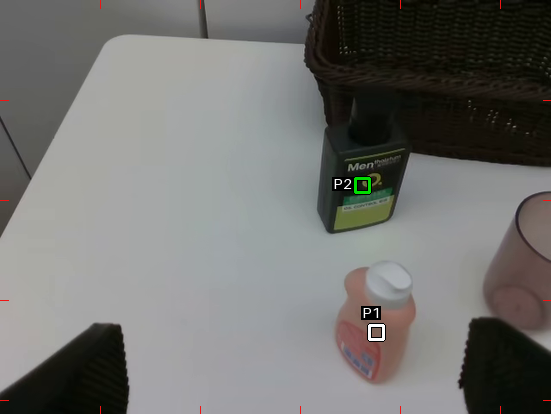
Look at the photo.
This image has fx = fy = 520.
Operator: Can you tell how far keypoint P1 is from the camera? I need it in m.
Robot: 0.384
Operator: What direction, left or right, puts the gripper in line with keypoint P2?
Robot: right
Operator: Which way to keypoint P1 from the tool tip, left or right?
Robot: right
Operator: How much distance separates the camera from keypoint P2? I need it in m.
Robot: 0.482
